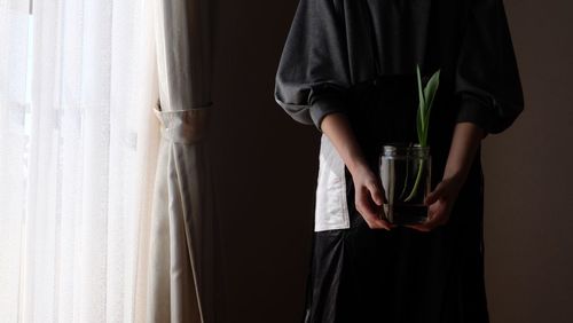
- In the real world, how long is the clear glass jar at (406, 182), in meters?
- roughly 0.13 metres
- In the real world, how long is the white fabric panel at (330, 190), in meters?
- roughly 0.18 metres
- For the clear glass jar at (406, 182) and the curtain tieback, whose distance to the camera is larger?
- the curtain tieback
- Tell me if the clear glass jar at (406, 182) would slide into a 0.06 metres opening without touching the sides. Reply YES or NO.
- NO
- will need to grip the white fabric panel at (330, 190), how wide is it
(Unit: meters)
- roughly 0.05 metres
